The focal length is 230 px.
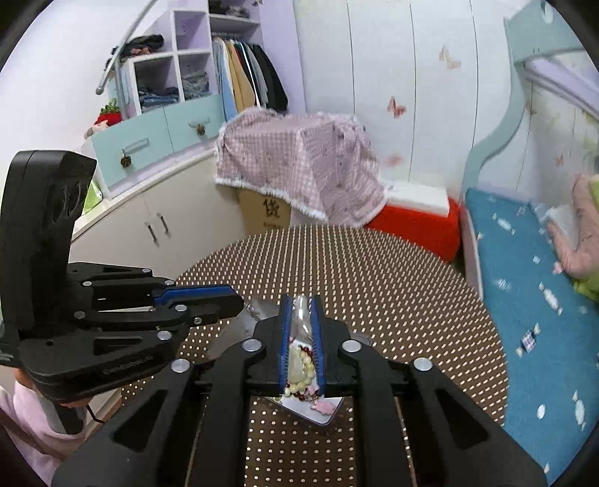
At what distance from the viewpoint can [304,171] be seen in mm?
892

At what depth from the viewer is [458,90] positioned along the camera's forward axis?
883 mm

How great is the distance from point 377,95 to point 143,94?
1296 mm

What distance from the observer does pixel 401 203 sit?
1224 millimetres

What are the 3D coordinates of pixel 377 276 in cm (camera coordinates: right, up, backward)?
(12.9, -5.2, -36.1)

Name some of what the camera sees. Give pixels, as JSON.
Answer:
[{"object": "blurred pearl strand", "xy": [308, 365]}]

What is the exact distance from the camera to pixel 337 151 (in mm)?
1140

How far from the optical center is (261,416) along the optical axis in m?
0.204

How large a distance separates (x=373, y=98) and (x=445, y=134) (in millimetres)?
503

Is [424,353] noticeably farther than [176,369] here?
Yes

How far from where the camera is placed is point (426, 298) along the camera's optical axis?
311mm

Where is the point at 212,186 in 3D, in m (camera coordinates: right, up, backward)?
(-0.433, 0.288, -1.082)

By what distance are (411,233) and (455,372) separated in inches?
45.19

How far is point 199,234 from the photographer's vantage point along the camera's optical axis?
42.40 inches

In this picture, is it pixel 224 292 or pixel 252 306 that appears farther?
pixel 252 306

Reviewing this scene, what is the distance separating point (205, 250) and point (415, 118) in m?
1.450

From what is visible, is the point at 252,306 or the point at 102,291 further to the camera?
the point at 252,306

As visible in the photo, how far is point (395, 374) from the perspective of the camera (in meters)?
0.068
